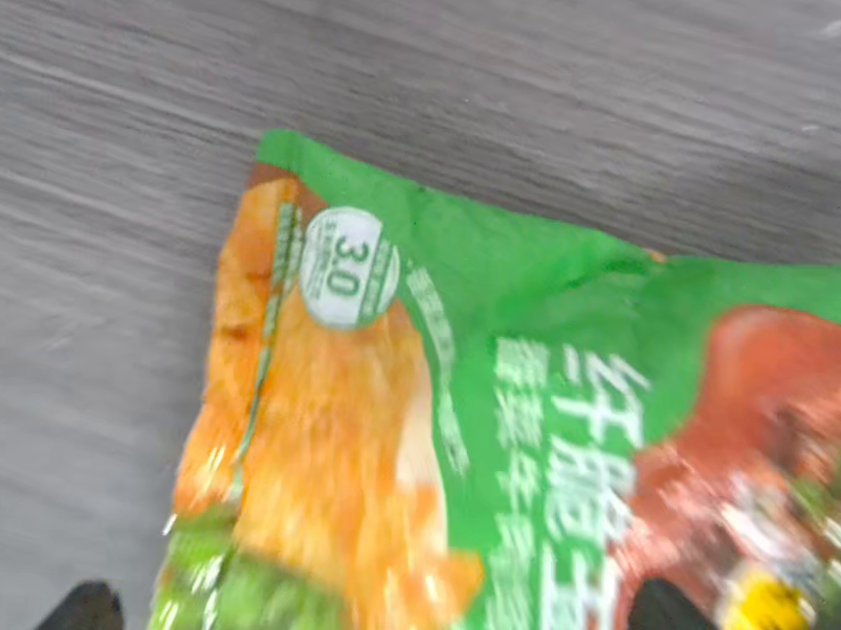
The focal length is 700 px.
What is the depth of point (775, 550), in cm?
12.9
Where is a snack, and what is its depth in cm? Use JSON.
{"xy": [479, 387], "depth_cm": 13.1}
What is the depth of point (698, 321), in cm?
13.7
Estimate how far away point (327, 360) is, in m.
0.131
